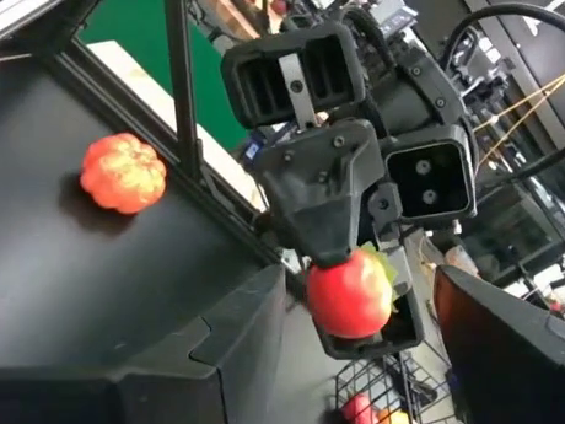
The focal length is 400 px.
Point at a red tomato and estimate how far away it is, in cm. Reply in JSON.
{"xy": [349, 288], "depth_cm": 14.1}
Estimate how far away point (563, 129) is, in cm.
430.7
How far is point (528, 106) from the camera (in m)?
4.298
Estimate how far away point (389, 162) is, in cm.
23.8
